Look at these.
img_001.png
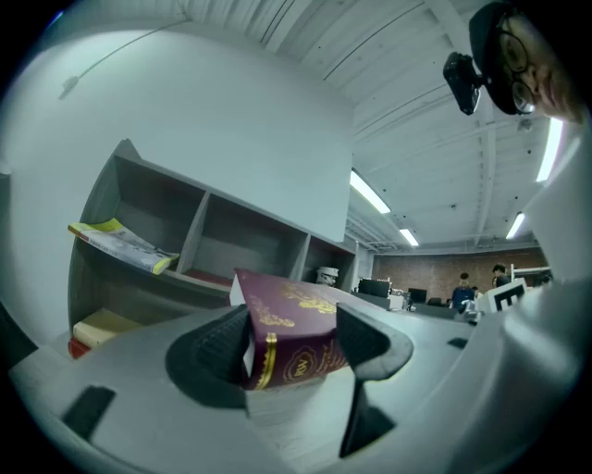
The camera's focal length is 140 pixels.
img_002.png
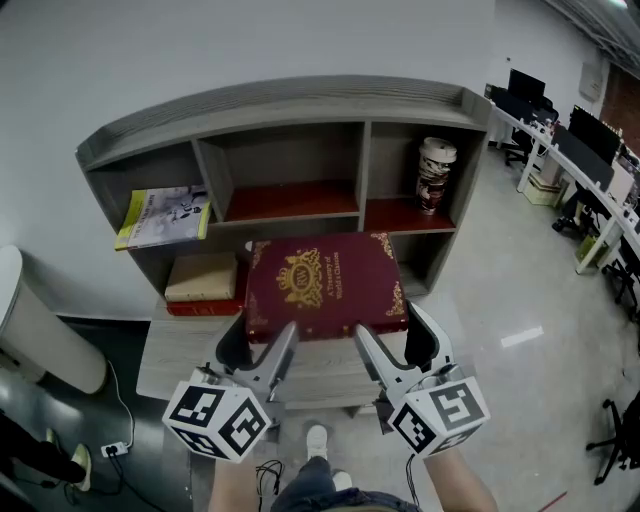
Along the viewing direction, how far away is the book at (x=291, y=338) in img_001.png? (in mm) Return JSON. {"estimate_mm": 71}
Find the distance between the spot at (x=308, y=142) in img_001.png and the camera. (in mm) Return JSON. {"estimate_mm": 678}
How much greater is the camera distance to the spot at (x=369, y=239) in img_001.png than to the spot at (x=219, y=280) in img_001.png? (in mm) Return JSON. {"estimate_mm": 4090}
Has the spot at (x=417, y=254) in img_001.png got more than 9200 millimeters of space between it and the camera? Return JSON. {"estimate": false}
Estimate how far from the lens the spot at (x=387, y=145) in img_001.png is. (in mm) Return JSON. {"estimate_mm": 1410}
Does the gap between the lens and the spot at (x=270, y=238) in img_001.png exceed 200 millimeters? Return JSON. {"estimate": true}
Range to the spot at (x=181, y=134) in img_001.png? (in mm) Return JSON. {"estimate_mm": 359}
